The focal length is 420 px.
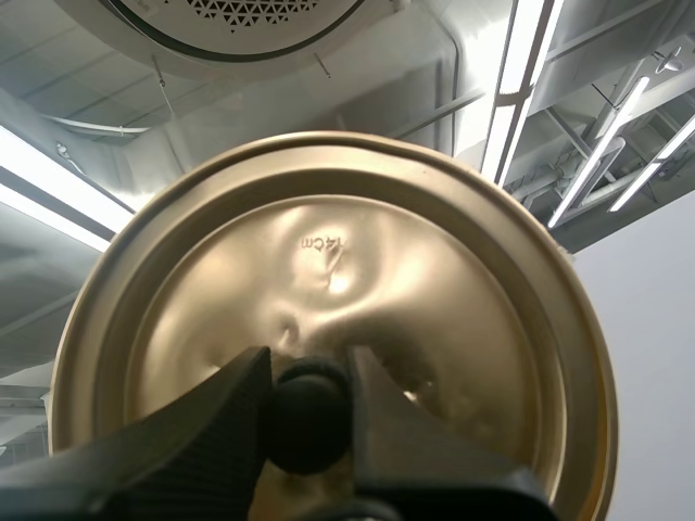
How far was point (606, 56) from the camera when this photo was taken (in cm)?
221.9

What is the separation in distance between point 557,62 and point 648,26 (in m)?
0.497

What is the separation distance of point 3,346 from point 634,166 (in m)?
4.763

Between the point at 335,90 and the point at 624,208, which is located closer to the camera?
the point at 335,90

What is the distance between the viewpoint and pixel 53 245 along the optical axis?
1862mm

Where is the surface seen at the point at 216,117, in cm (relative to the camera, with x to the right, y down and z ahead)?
(-57.7, -59.2, 175.4)

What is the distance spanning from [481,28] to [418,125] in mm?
536

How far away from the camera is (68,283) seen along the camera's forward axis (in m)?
2.108

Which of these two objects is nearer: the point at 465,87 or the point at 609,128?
the point at 465,87

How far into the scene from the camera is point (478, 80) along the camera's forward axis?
206.2 centimetres

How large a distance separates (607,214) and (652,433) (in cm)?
387.9

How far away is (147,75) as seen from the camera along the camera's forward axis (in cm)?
149.6

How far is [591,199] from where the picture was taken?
3781 mm

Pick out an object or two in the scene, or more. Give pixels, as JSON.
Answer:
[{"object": "golden lid", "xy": [327, 262]}]

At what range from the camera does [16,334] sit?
90.21 inches

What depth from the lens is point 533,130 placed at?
3122 mm

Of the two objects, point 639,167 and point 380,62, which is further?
point 639,167

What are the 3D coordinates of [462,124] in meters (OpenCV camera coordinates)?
(0.586, -0.742, 2.310)
